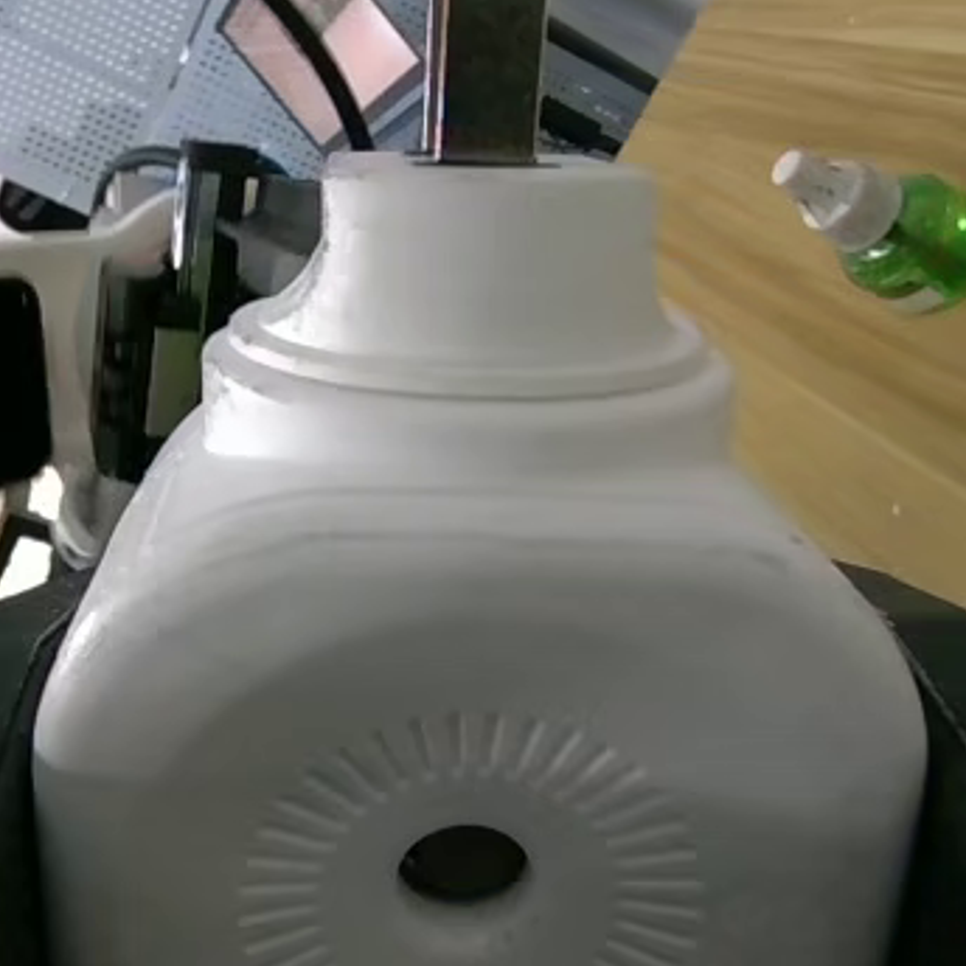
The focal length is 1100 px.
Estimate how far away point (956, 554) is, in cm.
38.4
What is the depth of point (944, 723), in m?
0.070
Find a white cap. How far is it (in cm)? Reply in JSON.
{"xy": [846, 197], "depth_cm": 39.7}
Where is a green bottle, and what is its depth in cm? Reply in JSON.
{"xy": [914, 240], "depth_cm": 40.4}
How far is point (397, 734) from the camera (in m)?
0.067
